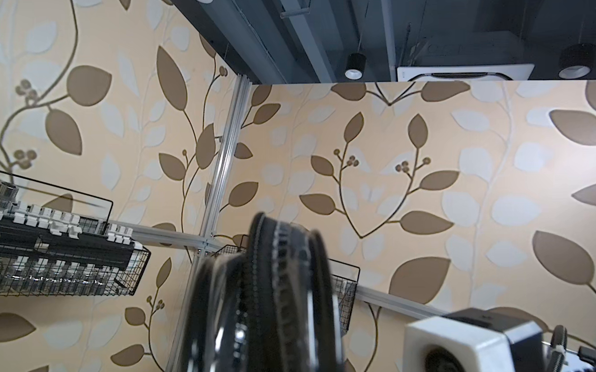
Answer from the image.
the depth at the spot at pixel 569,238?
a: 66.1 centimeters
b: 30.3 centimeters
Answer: a
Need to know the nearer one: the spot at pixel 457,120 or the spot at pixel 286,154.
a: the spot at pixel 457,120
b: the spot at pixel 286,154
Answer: a
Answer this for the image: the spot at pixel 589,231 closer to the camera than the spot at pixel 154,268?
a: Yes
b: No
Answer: a
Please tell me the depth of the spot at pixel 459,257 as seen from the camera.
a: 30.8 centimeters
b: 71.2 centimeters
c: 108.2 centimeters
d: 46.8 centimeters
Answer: b
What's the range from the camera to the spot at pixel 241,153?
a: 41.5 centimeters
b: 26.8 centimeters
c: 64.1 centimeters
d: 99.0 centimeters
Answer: d
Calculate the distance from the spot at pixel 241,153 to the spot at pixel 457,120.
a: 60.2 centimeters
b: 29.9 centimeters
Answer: a
